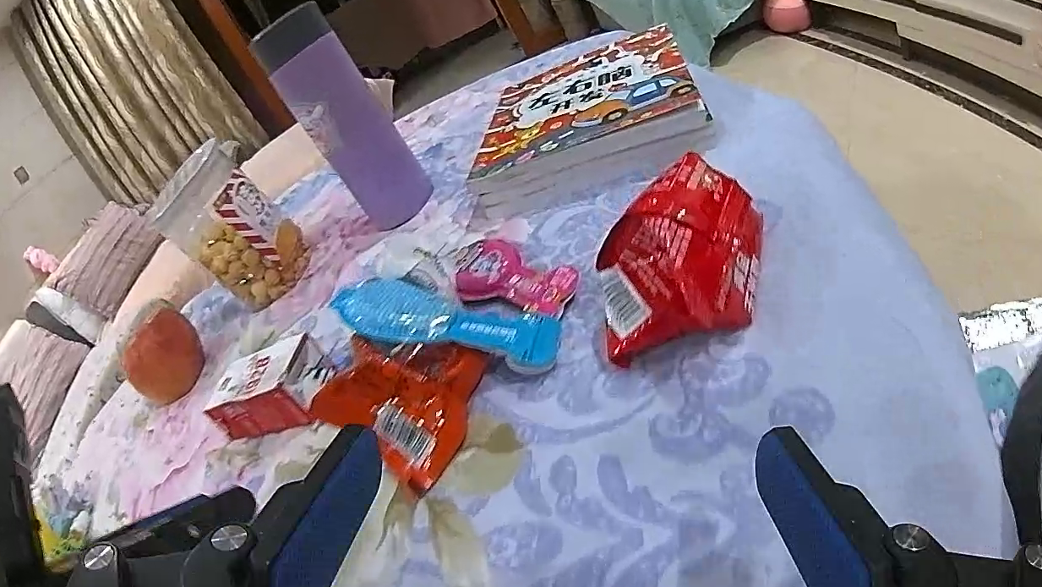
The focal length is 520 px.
### Is the red bag seen at (681, 256) slimmer than 0.03 metres?
no

### To put the pink wrapper seen at (512, 282) at the orange wrapper seen at (402, 398), which way in the frame must it move? Answer with up or down.
down

### Find the red bag seen at (681, 256) in the image. Is the orange wrapper seen at (402, 398) to the right or left of it?
left

### Assuming the orange wrapper seen at (402, 398) stays put, should the red bag seen at (681, 256) be carried down or up in the picture to reach it?
down

### Toward the blue wrapper seen at (452, 322), how far does the red bag seen at (681, 256) need to go in each camera direction: left/right, up/down, forward/back?
left by 0.090 metres, then down by 0.026 metres, then forward by 0.051 metres

